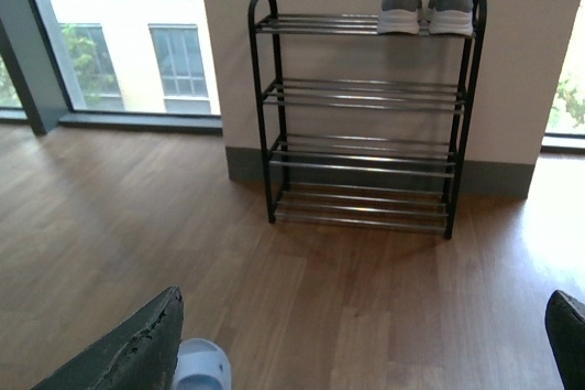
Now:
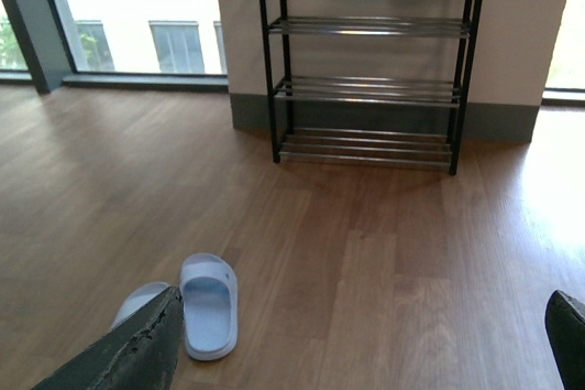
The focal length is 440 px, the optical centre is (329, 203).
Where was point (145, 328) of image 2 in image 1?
on the gripper
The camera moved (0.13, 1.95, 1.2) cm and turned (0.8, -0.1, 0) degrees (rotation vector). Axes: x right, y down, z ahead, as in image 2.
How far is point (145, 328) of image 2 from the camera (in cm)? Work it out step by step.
Same point in image 1: it moves with the camera, so can't triangulate
Depth ≈ 8.2 cm
